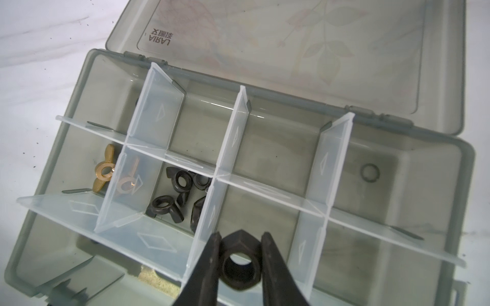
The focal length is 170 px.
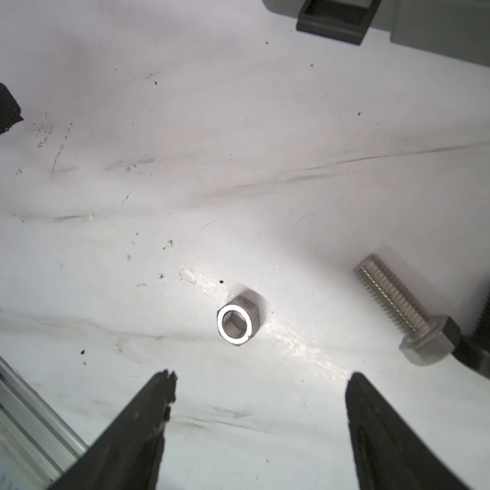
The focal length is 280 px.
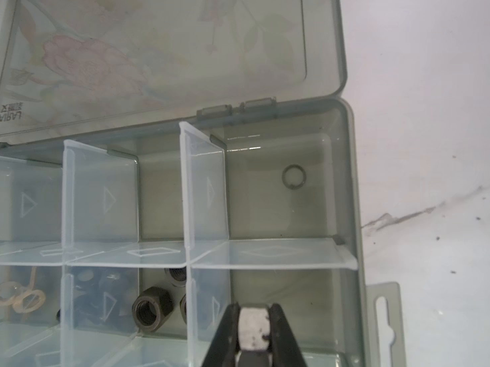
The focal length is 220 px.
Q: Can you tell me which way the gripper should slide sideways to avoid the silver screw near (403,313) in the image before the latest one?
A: left
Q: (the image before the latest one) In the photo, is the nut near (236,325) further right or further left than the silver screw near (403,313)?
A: left
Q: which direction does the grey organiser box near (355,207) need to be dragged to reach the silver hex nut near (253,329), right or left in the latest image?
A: left
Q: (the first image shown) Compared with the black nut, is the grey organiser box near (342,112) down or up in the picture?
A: up
